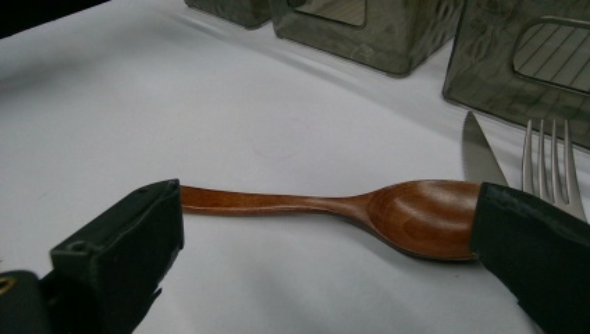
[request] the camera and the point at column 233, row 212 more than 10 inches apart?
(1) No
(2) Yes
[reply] (1) No
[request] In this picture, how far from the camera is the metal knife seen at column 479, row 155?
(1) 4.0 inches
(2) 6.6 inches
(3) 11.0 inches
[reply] (2) 6.6 inches
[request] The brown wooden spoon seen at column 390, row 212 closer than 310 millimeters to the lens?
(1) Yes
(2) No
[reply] (1) Yes
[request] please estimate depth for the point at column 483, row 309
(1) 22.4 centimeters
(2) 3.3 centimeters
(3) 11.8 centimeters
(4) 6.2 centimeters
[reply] (3) 11.8 centimeters
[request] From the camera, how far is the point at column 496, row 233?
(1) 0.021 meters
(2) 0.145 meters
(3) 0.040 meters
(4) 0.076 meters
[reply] (4) 0.076 meters
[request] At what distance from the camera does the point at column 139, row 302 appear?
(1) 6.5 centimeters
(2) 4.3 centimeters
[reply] (1) 6.5 centimeters
